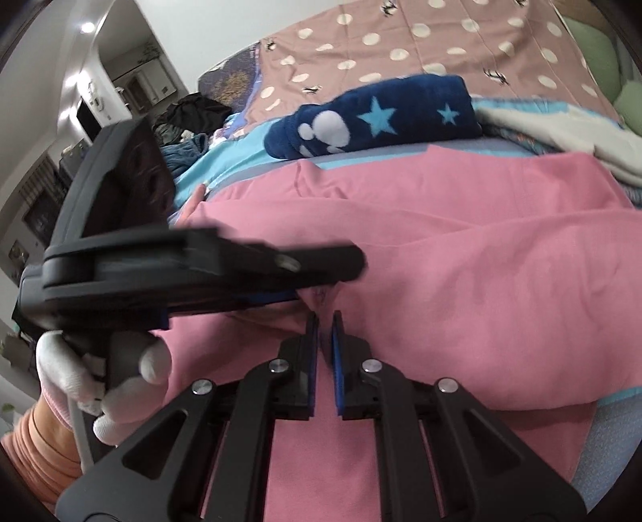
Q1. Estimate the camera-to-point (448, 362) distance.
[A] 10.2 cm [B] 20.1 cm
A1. [A]

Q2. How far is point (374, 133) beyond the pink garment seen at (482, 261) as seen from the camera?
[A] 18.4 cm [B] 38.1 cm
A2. [A]

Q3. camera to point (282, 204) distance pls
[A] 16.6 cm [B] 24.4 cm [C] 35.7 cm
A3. [B]

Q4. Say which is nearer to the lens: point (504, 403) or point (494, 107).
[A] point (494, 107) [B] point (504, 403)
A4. [B]

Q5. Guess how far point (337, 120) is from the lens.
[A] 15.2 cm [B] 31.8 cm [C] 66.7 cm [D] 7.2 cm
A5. [B]

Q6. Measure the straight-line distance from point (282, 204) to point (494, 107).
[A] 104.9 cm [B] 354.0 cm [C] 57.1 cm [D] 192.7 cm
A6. [C]

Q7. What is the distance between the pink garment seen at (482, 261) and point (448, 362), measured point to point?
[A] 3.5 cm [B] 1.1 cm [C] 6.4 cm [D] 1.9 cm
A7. [C]

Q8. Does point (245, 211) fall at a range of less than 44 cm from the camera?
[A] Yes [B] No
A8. [A]

